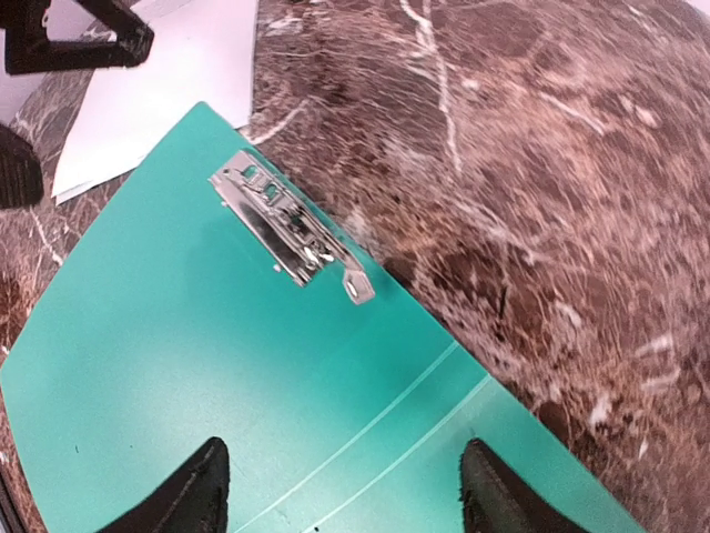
> Is the gripper pointing at the folder tightly enough, meaning within 0.05 metres? True or false?
false
> Is the gripper pointing at the metal clip tightly enough, meaning within 0.029 metres? True or false?
false
> How much more forward travel do the fingers need to be level with the metal clip in m?
0.128 metres
